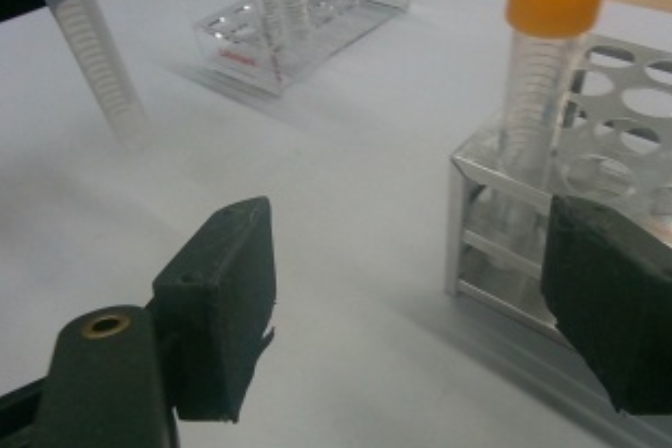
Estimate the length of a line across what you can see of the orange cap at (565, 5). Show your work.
True size: about 1.9 cm
Edge pixels: (507, 5), (599, 5)
Size in the image = 599 - 507 = 92 px
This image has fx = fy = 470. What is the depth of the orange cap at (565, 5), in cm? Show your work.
Distance from the camera = focal length * true size / size in the image = 470 * 1.9 / 92 = 9.7 cm
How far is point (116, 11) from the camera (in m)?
0.431
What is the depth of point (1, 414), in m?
0.059
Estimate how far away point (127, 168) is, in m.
0.273
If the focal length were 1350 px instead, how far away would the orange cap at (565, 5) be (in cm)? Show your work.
Distance from the camera = focal length * true size / size in the image = 1350 * 1.9 / 92 = 27.9 cm
